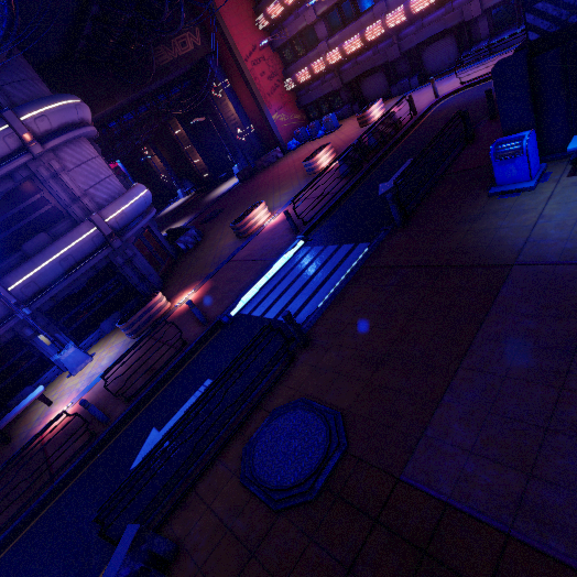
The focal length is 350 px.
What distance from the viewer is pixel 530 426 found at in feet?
15.7

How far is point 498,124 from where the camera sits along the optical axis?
13527 mm

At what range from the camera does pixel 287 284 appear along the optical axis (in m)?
12.1

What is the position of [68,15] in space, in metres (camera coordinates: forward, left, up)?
(18.49, 11.26, 13.83)

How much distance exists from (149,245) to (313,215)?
988 centimetres

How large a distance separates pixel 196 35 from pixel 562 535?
34.2 meters

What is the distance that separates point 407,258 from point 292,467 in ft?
20.0

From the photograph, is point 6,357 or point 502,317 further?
point 6,357

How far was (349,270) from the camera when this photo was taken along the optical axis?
34.6 feet

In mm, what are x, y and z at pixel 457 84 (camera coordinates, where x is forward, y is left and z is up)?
(20965, -9386, 11330)

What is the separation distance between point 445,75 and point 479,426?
2567 centimetres

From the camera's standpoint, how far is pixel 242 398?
8.45 metres

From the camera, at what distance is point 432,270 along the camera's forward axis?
857 cm

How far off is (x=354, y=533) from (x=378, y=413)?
1941mm

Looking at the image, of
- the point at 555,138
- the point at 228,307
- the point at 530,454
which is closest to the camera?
the point at 530,454

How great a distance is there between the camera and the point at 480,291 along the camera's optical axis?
726cm

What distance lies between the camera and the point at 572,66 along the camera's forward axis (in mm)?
8539

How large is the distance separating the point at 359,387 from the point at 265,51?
31573mm

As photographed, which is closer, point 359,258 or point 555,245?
point 555,245

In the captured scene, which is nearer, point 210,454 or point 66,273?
point 210,454

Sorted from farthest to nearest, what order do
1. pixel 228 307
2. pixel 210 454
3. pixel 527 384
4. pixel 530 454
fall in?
pixel 228 307, pixel 210 454, pixel 527 384, pixel 530 454

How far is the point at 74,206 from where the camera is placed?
15762mm

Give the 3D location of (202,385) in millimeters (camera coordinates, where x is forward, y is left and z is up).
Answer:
(9728, 2469, -2784)
